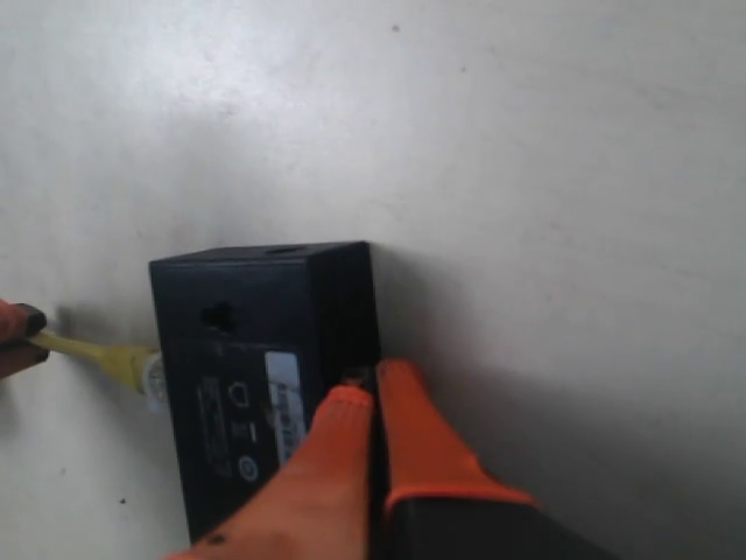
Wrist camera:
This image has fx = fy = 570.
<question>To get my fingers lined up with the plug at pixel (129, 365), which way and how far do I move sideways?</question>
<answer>7.2 cm to the left.</answer>
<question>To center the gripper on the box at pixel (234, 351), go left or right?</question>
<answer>Left.</answer>
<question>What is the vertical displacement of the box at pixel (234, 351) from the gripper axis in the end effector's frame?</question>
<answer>1.2 cm up.</answer>
